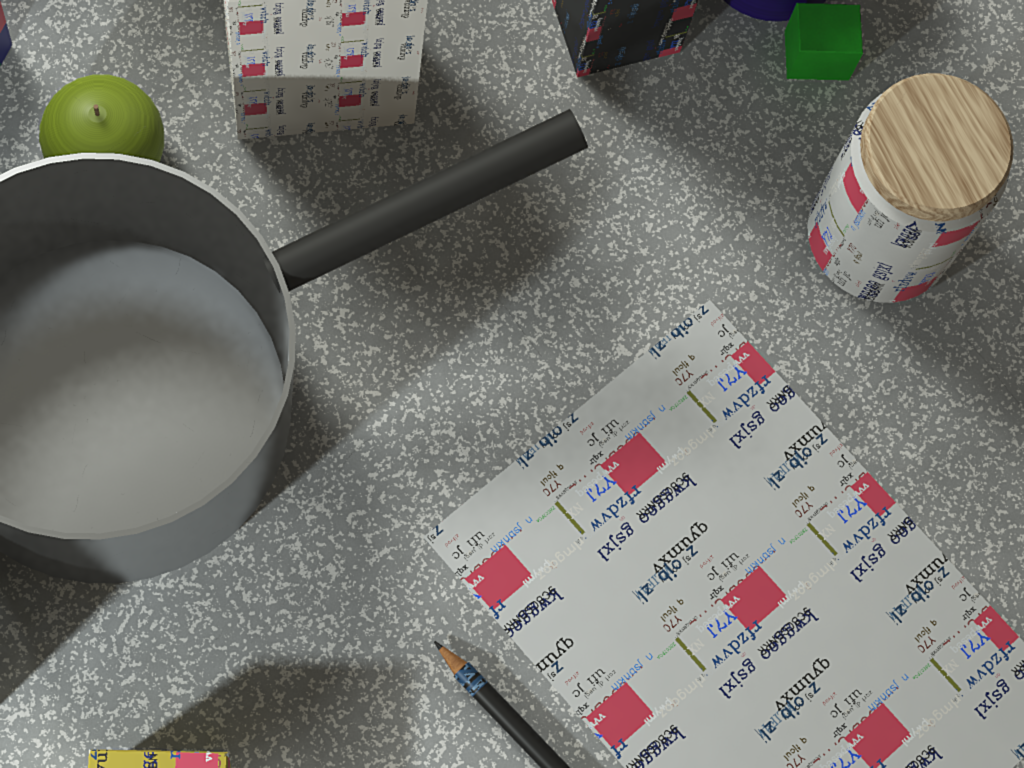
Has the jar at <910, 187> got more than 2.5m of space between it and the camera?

Nope.

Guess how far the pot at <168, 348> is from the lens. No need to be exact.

1.3m.

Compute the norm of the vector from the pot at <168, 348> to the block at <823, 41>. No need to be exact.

0.4m.

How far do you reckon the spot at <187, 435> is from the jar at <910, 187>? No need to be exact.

0.4m.

